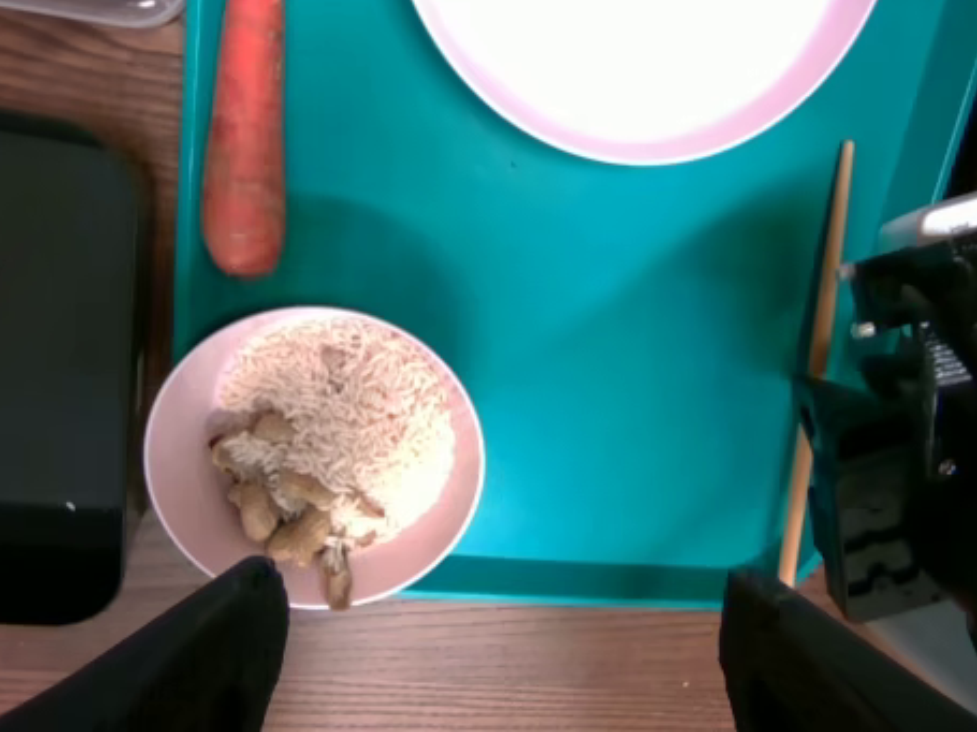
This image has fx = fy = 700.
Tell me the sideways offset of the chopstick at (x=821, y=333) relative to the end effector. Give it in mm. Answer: right: 141
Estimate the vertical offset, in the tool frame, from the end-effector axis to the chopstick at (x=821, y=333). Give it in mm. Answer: down: 59
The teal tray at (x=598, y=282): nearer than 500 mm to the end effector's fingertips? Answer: Yes.
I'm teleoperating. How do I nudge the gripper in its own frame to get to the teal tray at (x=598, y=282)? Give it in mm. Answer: right: 39 / down: 33 / forward: 208
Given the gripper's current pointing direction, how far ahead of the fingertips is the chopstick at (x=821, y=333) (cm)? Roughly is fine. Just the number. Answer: 21
